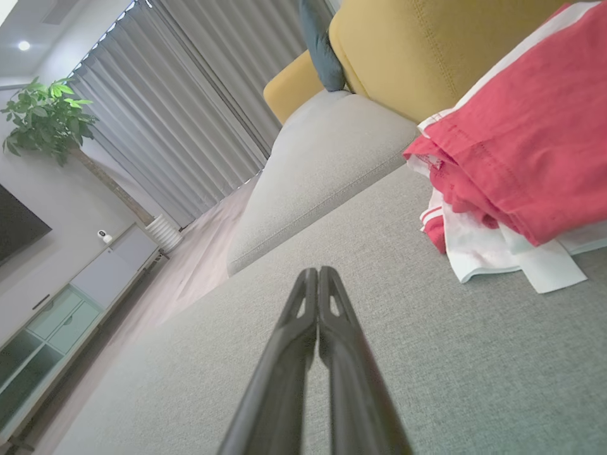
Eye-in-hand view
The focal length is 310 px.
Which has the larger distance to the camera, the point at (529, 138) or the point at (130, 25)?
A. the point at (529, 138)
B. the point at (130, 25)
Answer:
B.
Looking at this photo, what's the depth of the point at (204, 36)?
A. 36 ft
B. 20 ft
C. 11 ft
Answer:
C.
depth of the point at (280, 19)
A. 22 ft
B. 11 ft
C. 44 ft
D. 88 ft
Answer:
B.
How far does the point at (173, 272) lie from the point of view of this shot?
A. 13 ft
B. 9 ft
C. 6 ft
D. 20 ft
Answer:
B.
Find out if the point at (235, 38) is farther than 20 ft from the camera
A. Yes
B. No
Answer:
B.
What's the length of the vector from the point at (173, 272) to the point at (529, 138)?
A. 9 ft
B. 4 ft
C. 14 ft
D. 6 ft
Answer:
A.
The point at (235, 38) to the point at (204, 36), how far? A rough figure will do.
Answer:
1 ft
